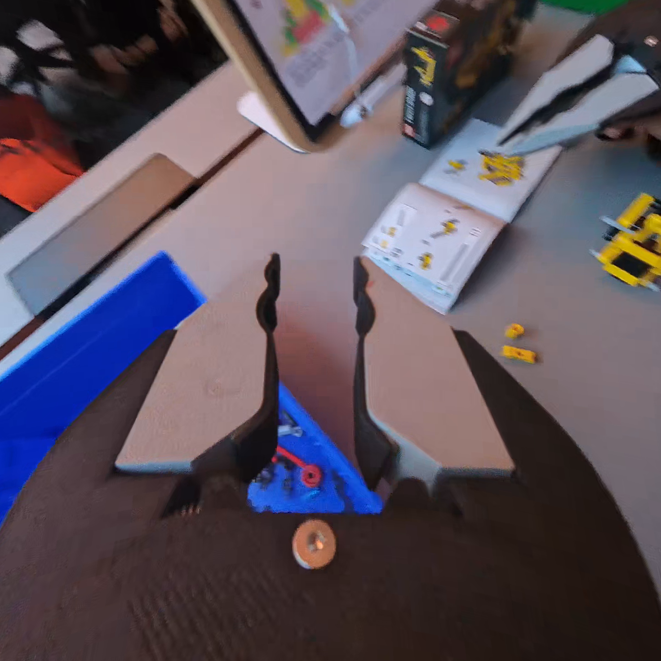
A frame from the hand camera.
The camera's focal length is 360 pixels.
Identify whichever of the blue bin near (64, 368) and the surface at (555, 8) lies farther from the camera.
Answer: The surface at (555, 8)
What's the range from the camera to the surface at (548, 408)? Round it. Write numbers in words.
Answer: Thirty centimetres
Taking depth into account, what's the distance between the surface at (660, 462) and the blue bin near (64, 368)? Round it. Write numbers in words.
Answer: Forty-six centimetres
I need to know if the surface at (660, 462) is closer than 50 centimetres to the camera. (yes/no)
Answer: Yes
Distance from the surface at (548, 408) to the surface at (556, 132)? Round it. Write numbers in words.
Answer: Twenty-two centimetres
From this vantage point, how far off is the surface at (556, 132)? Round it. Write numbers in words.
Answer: Twenty-eight centimetres
